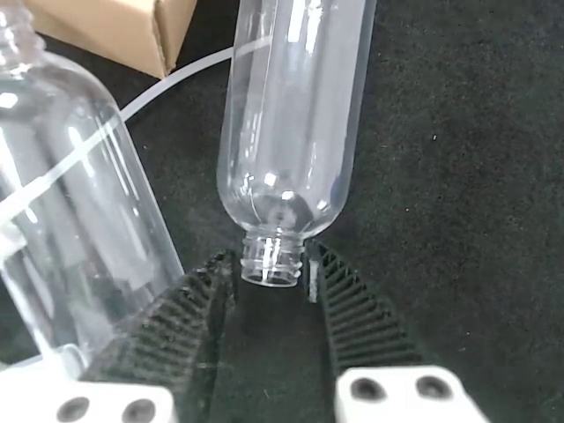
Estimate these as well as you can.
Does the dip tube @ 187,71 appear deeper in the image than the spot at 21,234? Yep.
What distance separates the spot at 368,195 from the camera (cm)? Close to 15.5 centimetres.
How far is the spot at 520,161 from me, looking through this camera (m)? It's about 0.166 metres away.
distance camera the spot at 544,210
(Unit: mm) Depth: 168 millimetres.
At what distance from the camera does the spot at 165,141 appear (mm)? Approximately 148 millimetres.
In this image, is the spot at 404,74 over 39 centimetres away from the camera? Nope.
